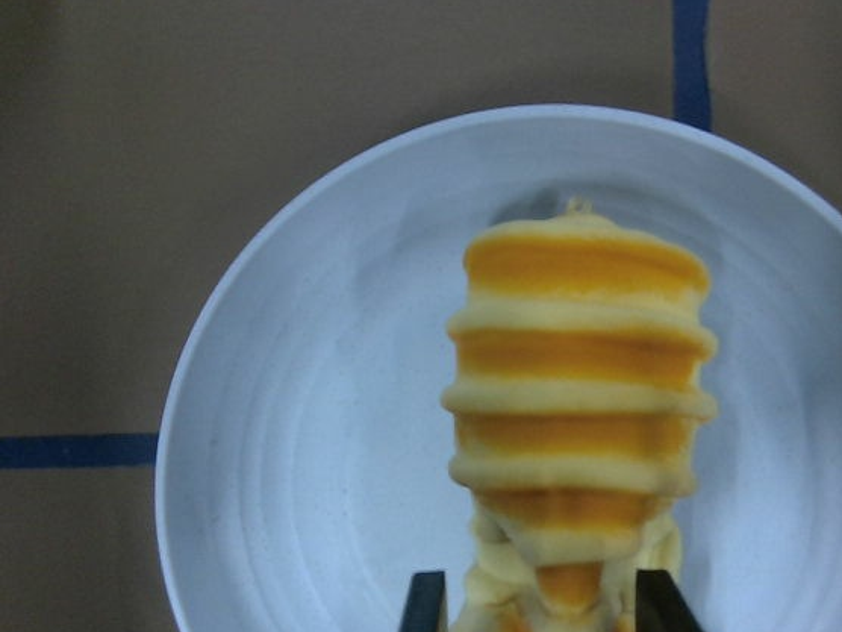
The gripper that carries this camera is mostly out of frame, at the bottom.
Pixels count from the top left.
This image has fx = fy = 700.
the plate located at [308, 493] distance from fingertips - 0.078 m
